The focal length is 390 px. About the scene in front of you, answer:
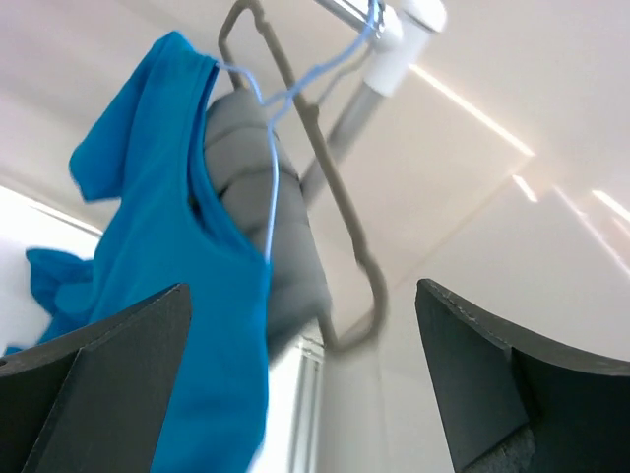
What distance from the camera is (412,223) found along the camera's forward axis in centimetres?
70.9

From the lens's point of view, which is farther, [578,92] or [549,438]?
[578,92]

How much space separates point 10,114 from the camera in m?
0.642

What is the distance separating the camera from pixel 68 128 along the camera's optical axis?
65.3 cm

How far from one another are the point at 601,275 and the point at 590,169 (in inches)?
9.71

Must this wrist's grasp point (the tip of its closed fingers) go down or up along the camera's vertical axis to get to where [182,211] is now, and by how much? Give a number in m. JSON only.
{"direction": "up", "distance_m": 0.042}

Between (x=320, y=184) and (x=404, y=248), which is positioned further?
(x=404, y=248)

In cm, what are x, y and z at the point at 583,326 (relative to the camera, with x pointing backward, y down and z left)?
(-45.2, 10.3, -31.3)

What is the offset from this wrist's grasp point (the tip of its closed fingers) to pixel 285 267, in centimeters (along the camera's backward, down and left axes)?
(-13.3, 0.1, 1.7)

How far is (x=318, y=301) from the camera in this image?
0.915 ft

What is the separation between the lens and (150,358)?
0.112m

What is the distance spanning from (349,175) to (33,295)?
53.5 centimetres

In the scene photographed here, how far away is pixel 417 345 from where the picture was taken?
648mm

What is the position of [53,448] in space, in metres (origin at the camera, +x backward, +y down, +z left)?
(-0.072, 0.039, 0.049)

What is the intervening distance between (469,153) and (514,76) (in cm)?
12.5

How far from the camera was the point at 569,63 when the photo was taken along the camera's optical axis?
544 millimetres

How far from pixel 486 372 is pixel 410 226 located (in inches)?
25.27

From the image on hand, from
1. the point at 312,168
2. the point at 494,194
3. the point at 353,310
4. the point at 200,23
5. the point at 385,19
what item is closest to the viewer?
the point at 385,19

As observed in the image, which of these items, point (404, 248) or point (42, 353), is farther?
point (404, 248)

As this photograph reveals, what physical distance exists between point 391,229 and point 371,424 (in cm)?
33.9

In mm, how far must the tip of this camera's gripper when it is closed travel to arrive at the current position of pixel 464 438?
73

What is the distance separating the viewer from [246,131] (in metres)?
0.331

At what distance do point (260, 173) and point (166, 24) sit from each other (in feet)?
1.273

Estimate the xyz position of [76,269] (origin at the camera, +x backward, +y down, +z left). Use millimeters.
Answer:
(-635, 50, 396)

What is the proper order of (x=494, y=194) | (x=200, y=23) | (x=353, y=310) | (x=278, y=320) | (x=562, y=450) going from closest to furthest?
(x=562, y=450) → (x=278, y=320) → (x=200, y=23) → (x=494, y=194) → (x=353, y=310)

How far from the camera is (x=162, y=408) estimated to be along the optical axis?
0.121m

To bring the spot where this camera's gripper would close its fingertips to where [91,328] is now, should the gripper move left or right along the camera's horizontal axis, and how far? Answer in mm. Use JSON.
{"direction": "left", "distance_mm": 52}
